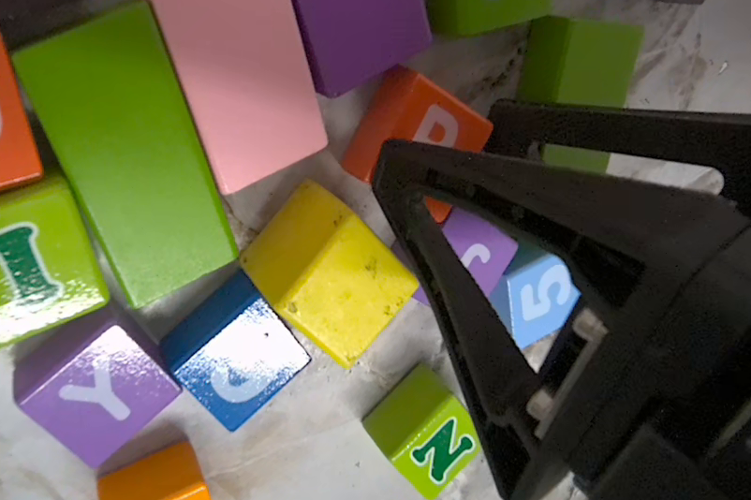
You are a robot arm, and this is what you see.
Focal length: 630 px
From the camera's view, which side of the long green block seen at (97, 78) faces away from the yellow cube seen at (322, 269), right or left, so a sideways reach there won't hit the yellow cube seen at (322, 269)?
left
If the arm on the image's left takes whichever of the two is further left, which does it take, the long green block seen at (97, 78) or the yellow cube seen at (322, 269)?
the long green block
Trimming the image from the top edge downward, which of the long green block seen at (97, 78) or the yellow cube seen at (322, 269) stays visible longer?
the yellow cube
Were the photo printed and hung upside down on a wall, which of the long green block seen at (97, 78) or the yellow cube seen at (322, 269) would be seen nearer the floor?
the long green block
